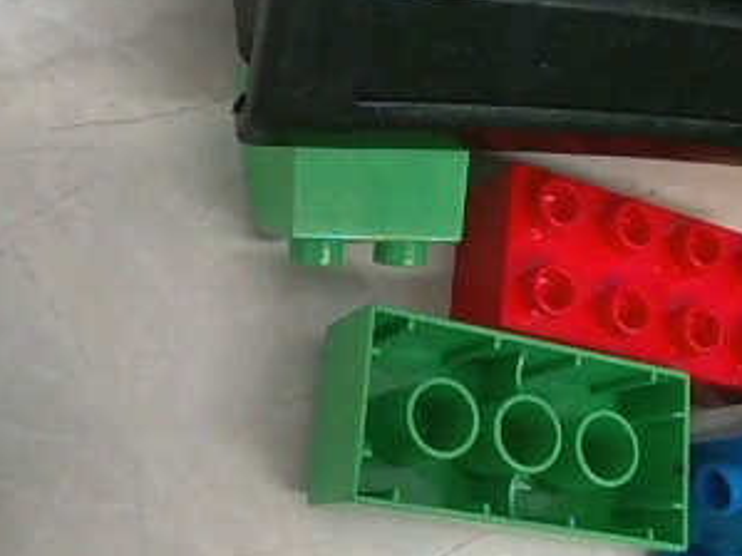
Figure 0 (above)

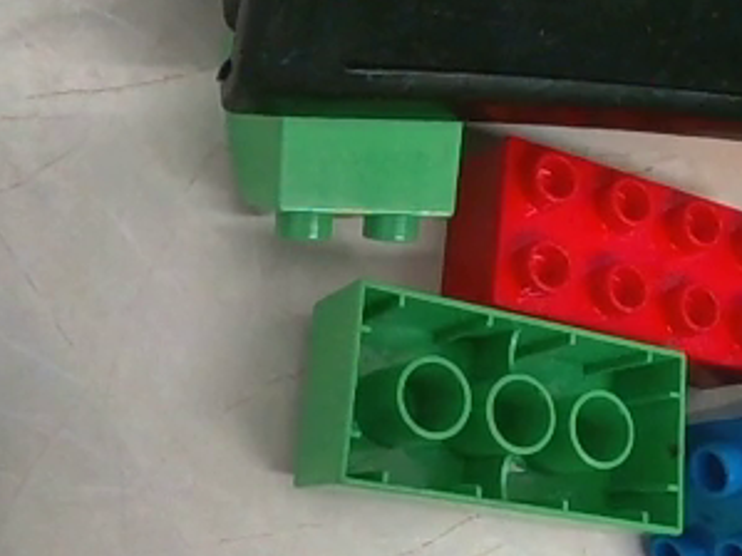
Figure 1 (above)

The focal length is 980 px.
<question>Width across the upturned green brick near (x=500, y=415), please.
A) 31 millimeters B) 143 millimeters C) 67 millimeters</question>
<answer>A) 31 millimeters</answer>
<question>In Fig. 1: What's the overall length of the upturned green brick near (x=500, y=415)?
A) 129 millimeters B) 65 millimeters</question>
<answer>B) 65 millimeters</answer>
